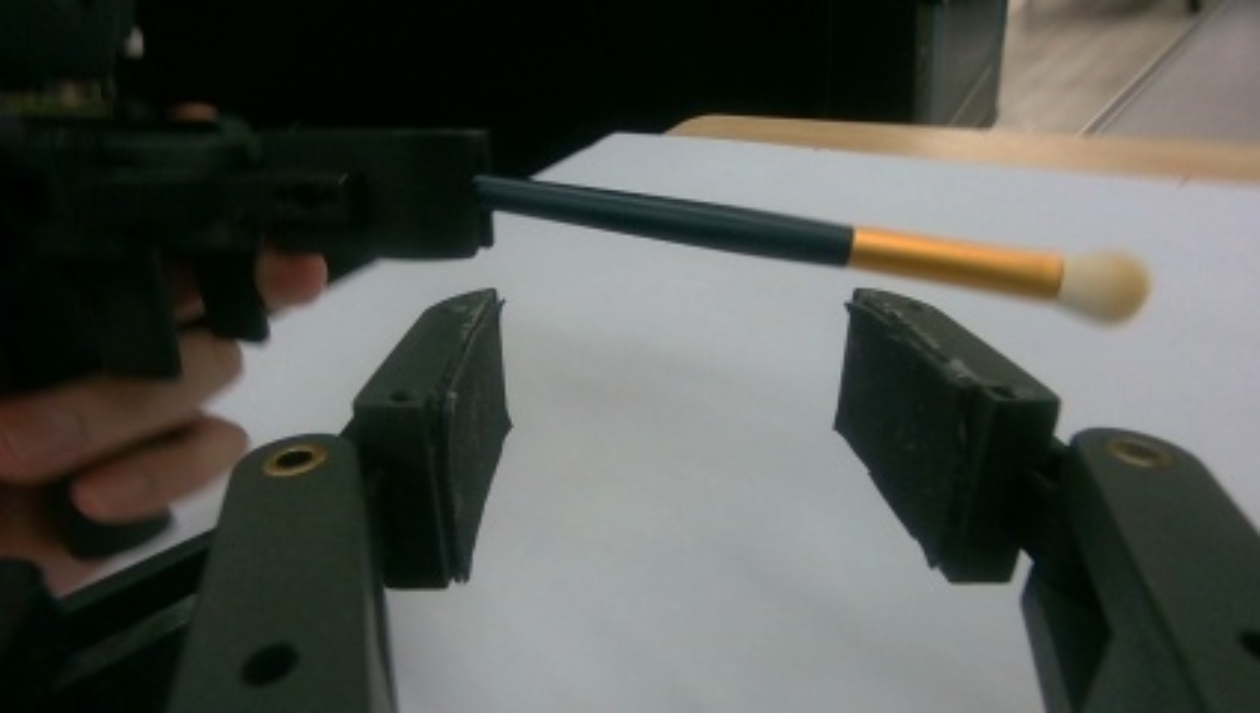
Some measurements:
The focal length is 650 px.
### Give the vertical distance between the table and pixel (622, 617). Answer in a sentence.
Relative to the table, the height of pixel (622, 617) is 0.0 cm.

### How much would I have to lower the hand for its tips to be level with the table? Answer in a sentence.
The fingertips are 10.0 cm off the table.

